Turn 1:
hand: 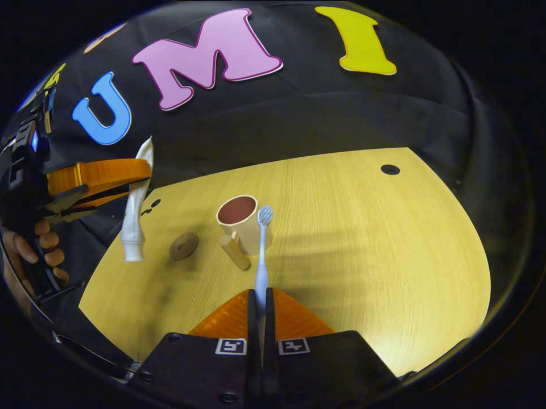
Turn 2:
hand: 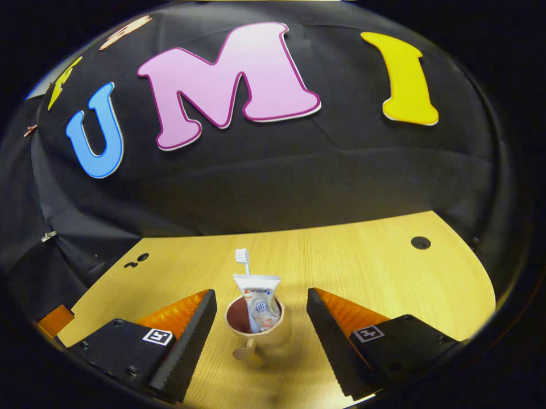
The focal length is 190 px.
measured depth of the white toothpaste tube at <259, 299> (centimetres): 17
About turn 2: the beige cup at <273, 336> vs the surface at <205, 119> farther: surface at <205, 119>
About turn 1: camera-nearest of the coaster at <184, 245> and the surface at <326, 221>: surface at <326, 221>
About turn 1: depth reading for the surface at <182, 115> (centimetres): 45
